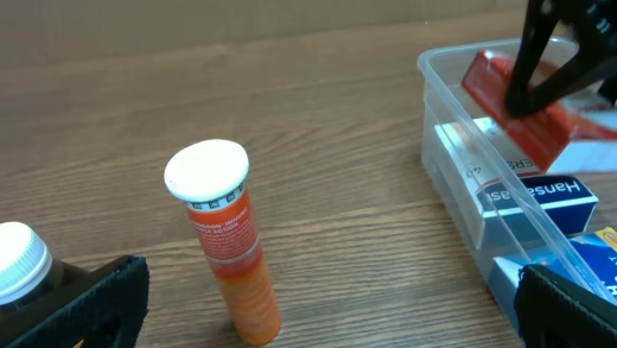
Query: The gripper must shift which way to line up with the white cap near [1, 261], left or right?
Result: I'd say left.
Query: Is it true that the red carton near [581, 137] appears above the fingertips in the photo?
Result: Yes.
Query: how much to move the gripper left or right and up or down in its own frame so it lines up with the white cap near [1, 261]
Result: Shift 135 mm to the left and 41 mm down.
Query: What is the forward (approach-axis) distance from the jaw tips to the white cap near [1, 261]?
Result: I'd say 48 mm.
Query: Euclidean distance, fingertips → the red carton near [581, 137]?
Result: It's 168 mm.
